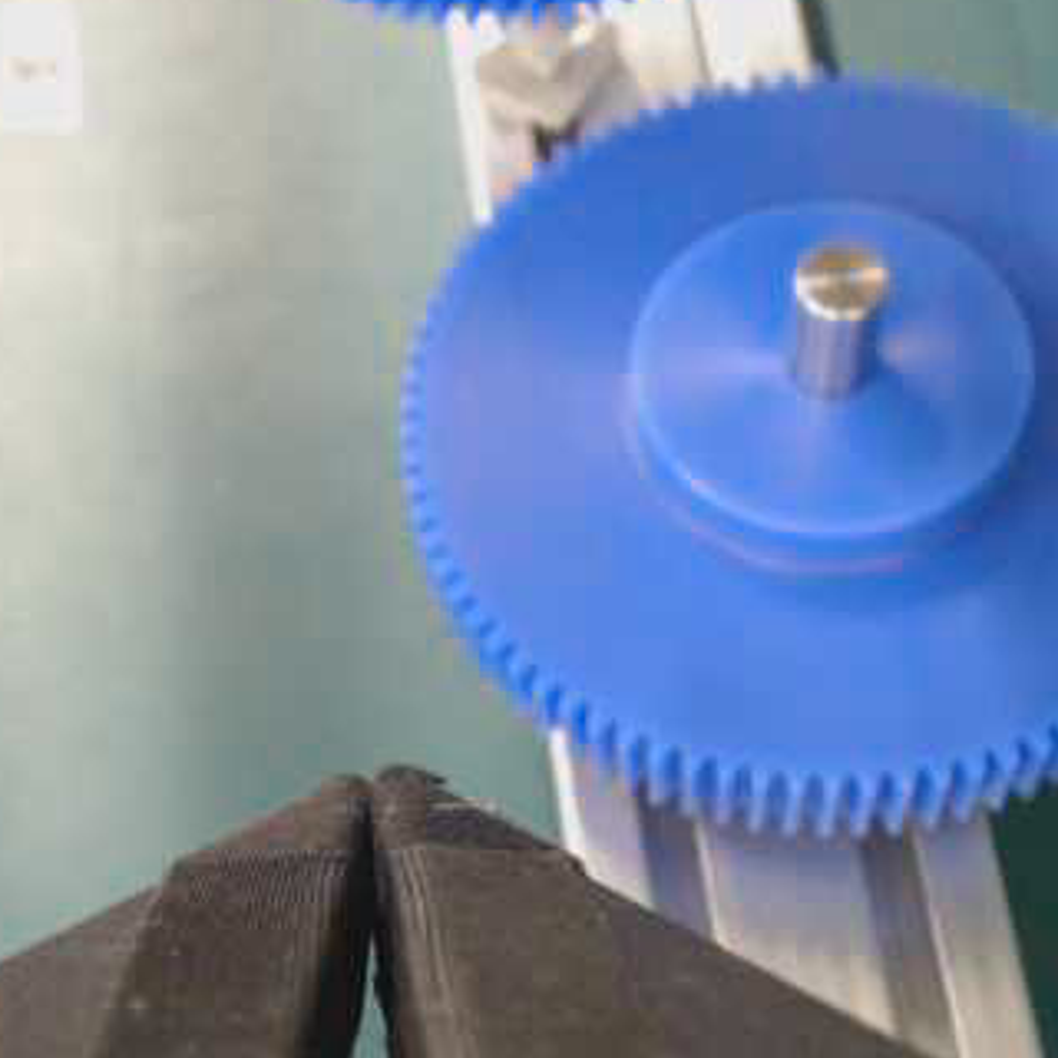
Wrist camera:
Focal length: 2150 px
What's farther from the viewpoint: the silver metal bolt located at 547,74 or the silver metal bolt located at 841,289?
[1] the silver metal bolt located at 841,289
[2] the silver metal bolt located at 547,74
[2]
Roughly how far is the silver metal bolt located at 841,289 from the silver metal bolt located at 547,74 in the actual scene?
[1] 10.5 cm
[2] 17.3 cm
[1]
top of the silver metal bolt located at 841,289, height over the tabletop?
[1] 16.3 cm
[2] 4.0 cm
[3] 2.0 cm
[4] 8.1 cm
[4]
